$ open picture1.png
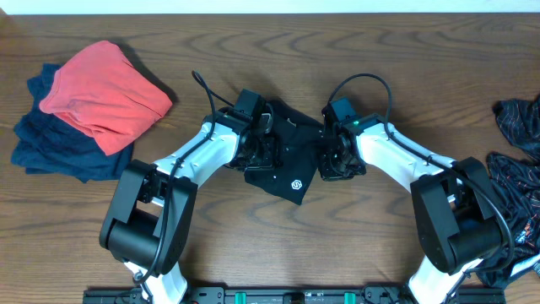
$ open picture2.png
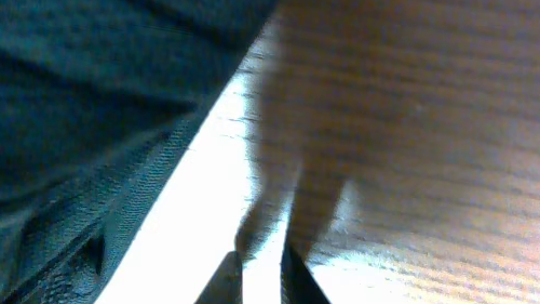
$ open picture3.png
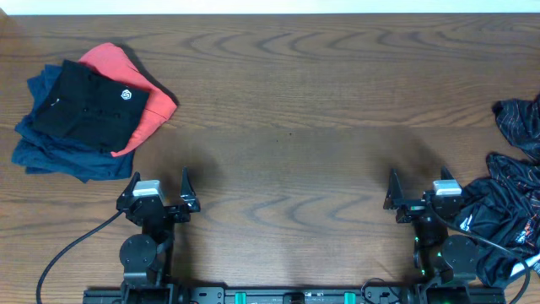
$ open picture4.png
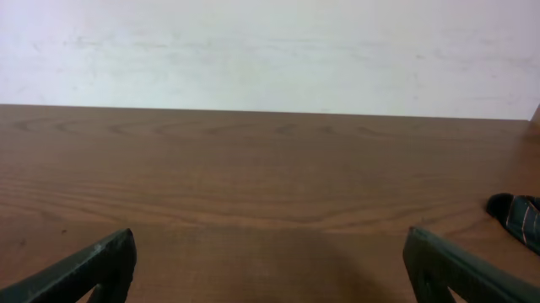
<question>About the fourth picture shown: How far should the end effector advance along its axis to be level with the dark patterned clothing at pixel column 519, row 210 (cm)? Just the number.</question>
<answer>18.6</answer>
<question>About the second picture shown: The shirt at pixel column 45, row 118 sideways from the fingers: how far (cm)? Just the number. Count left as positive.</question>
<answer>5.2</answer>
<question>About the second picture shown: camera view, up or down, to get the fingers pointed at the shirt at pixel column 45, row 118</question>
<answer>up</answer>
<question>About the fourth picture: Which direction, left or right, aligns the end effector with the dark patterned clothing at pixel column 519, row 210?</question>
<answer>right</answer>
